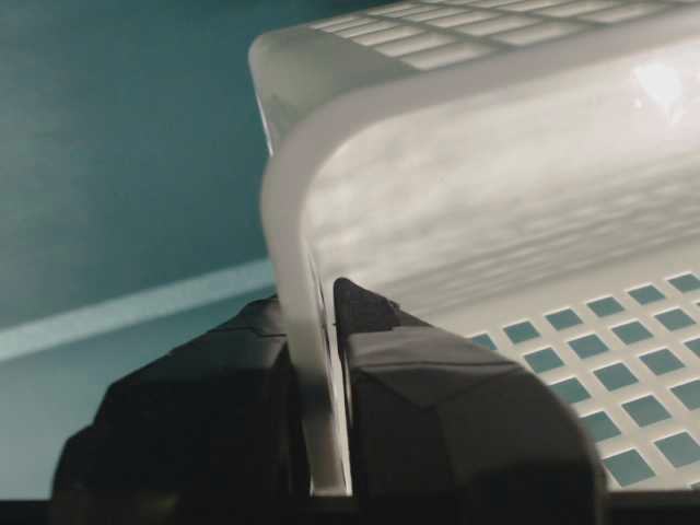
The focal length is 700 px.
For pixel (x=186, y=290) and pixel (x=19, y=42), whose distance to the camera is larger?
pixel (x=186, y=290)

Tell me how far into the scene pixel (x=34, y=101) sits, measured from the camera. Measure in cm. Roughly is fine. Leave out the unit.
22

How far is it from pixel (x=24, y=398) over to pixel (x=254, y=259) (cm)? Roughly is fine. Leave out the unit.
11

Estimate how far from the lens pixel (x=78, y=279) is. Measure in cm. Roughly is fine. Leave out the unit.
26

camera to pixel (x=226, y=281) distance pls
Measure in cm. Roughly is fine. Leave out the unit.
28

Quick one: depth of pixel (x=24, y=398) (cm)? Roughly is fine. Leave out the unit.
28

